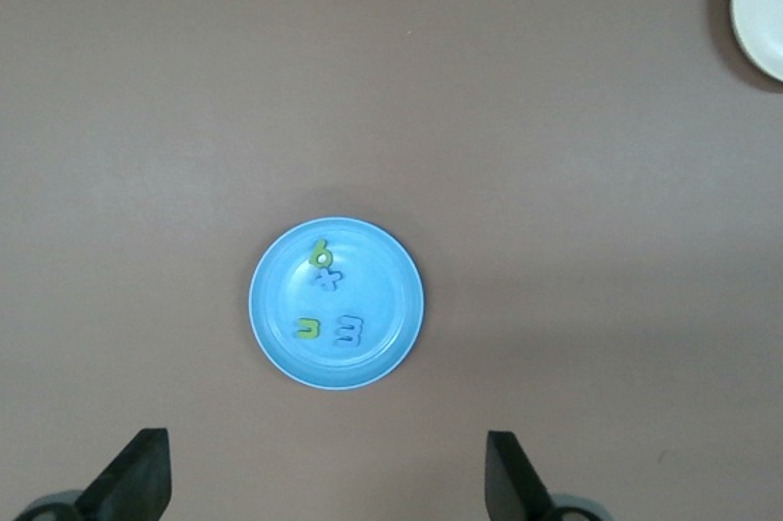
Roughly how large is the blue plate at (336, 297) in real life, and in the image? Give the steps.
Physical size ≈ 19.9 cm
Opposite edges: (249, 303), (422, 303)
Apparent size = 422 − 249 = 173 px
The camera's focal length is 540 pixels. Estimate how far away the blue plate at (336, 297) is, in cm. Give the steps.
Depth = focal length × physical size / apparent size = 540 × 19.9 / 173 = 62.1 cm
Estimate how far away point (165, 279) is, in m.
0.63
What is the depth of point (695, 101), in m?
0.63
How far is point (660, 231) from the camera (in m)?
0.64
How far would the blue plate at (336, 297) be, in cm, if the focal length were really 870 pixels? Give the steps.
Depth = focal length × physical size / apparent size = 870 × 19.9 / 173 = 100.1 cm
